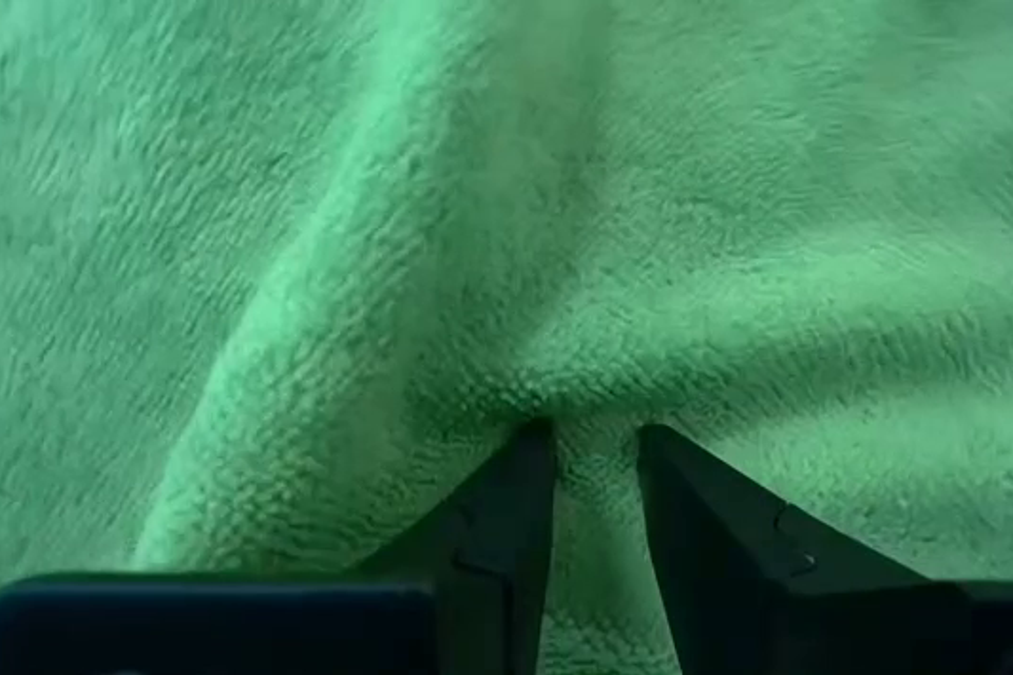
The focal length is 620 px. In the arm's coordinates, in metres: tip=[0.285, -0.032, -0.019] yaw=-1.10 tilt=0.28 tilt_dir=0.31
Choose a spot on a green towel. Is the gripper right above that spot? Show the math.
Green towel: at (592, 411)
Where the gripper would land: (607, 455)
Gap right in the picture ≈ -0.003 m
Gap up in the picture ≈ 0.009 m
Picture right, in the arm's axes = (cos(yaw), sin(yaw)) = (cos(-1.10), sin(-1.10)) = (0.454, -0.891)
Picture up, in the arm's axes = (-sin(yaw), cos(yaw)) = (0.891, 0.454)
Move = gap right × picture right + gap up × picture up = -0.003 × (0.454, -0.891) + 0.009 × (0.891, 0.454) = (0.007, 0.007) m
Target = tip + move = (0.285, -0.032) + (0.007, 0.007) = (0.292, -0.025) m
Length of the move = √(0.007² + 0.007²) = 0.010 m
Lined up (within 0.02 m)? 0.010 < 0.02, so yes
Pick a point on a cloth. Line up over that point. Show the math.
Cloth: at (506, 191)
Where the gripper would land: (607, 455)
Gap right in the picture ≈ -0.017 m
Gap up in the picture ≈ 0.044 m
Picture right, in the arm's axes = (cos(yaw), sin(yaw)) = (cos(-1.10), sin(-1.10)) = (0.454, -0.891)
Picture up, in the arm's axes = (-sin(yaw), cos(yaw)) = (0.891, 0.454)
Move = gap right × picture right + gap up × picture up = -0.017 × (0.454, -0.891) + 0.044 × (0.891, 0.454) = (0.031, 0.035) m
Target = tip + move = (0.285, -0.032) + (0.031, 0.035) = (0.316, 0.003) m
Length of the move = √(0.031² + 0.035²) = 0.047 m
Lined up already (within 0.02 m)? 0.047 ≥ 0.02, so no
